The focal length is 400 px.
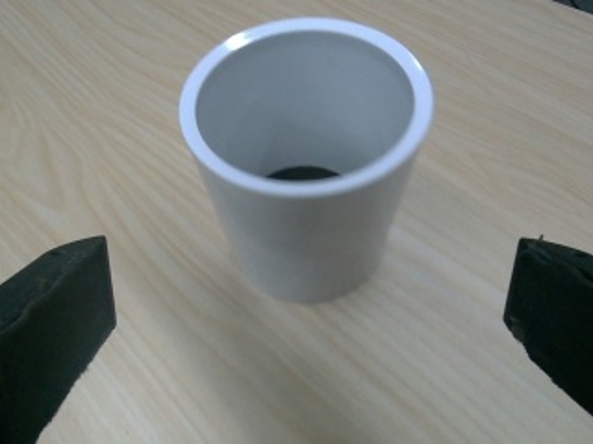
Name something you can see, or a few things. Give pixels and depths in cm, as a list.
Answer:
- cup [306,158]: 20.8 cm

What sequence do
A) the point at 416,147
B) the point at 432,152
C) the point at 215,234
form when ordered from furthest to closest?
the point at 432,152
the point at 215,234
the point at 416,147

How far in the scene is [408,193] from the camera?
0.231 m

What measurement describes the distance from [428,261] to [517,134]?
10.8 cm

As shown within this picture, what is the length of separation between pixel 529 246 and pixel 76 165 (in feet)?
0.841

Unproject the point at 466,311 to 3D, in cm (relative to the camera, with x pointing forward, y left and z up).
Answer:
(19.6, -8.0, -4.3)

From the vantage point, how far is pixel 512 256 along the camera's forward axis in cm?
21.0

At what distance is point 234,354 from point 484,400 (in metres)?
0.111

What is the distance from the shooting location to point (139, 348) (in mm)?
190

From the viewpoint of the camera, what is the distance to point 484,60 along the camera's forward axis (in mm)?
288

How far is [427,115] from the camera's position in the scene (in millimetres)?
131

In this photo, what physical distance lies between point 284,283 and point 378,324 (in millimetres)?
50

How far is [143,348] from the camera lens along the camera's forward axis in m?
0.190

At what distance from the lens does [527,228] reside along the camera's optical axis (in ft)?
0.714

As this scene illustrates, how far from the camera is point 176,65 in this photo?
0.299 metres

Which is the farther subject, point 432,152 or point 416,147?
point 432,152

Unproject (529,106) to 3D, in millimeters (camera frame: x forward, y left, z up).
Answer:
(263, -147, 73)

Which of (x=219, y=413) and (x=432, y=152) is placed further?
(x=432, y=152)
